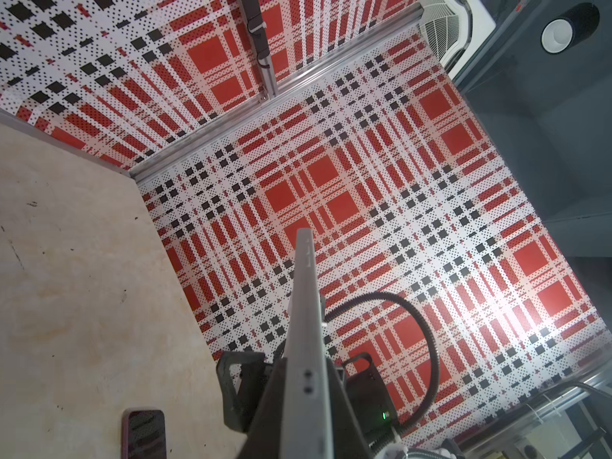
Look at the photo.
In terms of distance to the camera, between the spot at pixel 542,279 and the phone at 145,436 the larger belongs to the spot at pixel 542,279.
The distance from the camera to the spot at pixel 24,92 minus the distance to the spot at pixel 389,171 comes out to -28.8 centimetres.
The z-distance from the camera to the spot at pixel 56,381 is 30.7 centimetres.
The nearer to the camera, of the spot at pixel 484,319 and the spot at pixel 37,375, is the spot at pixel 37,375.
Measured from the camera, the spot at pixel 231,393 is 22.4 centimetres away.
